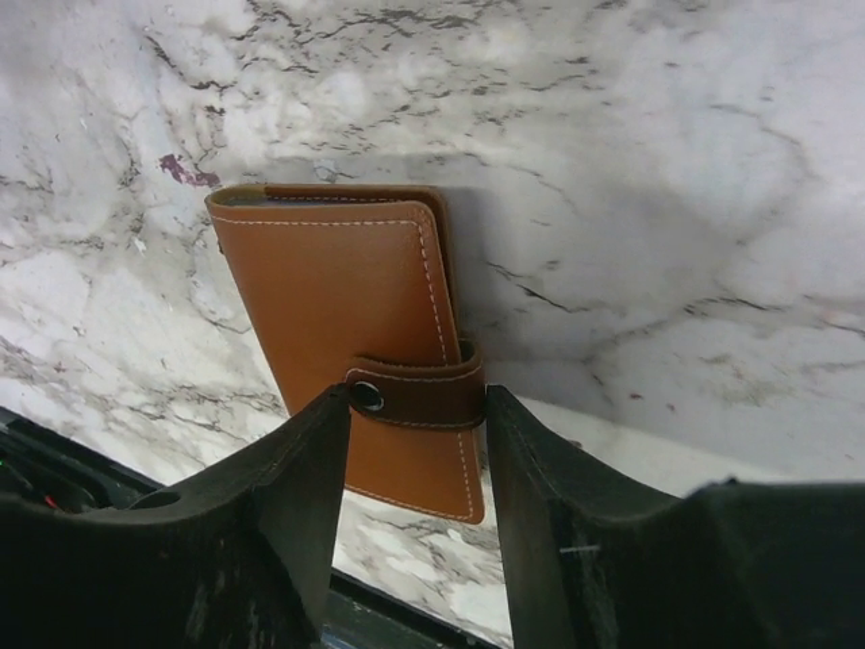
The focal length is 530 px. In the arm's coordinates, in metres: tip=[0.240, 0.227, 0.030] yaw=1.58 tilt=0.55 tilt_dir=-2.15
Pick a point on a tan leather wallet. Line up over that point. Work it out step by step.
Tan leather wallet: pixel (341, 269)
Spot straight below the gripper: (415, 397)
Offset right in the image ≈ -0.018 m
Offset up in the image ≈ 0.038 m
Image right, in the arm's axes = (cos(yaw), sin(yaw)) = (cos(1.58), sin(1.58)) = (-0.009, 1.000)
Image up, in the arm's axes = (-sin(yaw), cos(yaw)) = (-1.000, -0.009)
Move = offset right × image right + offset up × image up = -0.018 × (-0.009, 1.000) + 0.038 × (-1.000, -0.009) = (-0.038, -0.018) m
Goal = tip + move = (0.240, 0.227) + (-0.038, -0.018) = (0.202, 0.209) m
Length of the move = √((-0.038)² + (-0.018)²) = 0.042 m
Already lined up (within 0.02 m)? 0.042 ≥ 0.02, so no
